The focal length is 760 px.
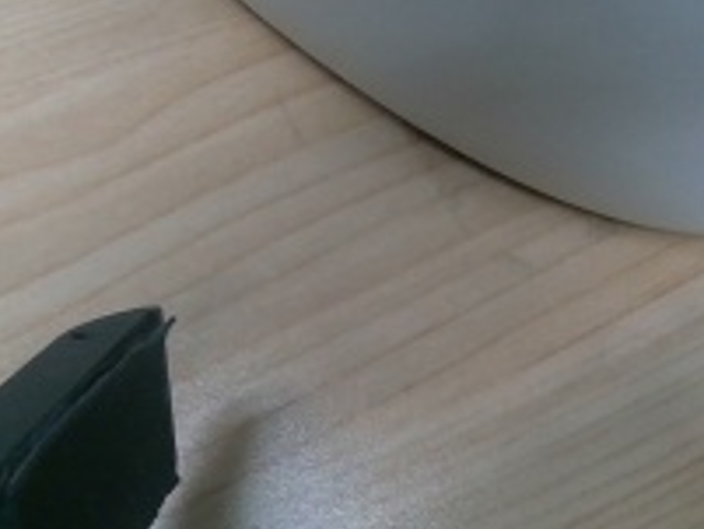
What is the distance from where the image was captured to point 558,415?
0.11 m

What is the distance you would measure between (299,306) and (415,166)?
3.4 cm

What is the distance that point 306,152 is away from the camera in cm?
14.0

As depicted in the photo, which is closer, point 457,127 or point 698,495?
point 698,495

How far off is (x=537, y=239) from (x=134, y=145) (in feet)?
0.25

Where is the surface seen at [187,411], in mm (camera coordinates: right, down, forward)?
(-25, 23, 118)

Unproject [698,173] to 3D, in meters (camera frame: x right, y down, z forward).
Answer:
(0.051, -0.013, 0.110)

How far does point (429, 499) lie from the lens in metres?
0.11

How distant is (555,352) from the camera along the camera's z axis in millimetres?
118

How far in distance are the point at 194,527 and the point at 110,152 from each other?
2.79 inches

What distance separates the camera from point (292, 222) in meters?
0.13

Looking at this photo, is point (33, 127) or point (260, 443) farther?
point (33, 127)

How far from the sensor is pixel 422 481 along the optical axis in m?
0.11

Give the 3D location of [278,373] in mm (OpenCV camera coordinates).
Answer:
(-11, 17, 120)

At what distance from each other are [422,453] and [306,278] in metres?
0.04

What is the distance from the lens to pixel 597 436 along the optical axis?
0.365 ft

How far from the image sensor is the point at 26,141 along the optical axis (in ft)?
0.48

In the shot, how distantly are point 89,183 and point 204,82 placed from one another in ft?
0.10

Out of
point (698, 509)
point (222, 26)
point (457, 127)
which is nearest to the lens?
point (698, 509)

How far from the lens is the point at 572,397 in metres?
0.12

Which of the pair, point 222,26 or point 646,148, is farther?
point 222,26

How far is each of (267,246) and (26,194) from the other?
0.05m

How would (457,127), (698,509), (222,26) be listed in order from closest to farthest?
(698,509) < (457,127) < (222,26)
